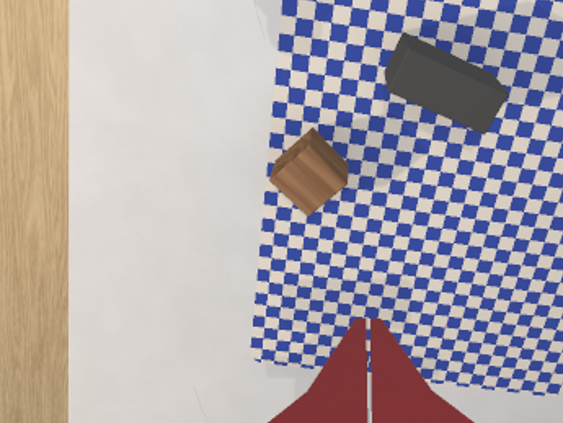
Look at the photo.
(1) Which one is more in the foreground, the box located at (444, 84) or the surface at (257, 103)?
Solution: The box located at (444, 84)
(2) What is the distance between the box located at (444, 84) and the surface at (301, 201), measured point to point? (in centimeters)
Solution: About 11.5 cm
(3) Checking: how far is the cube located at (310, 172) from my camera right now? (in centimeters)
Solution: About 36.6 cm
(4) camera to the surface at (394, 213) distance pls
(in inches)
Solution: About 16.2 in
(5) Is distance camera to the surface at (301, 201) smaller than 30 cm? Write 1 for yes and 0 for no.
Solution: 0
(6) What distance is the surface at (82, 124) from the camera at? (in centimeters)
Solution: About 40.9 cm
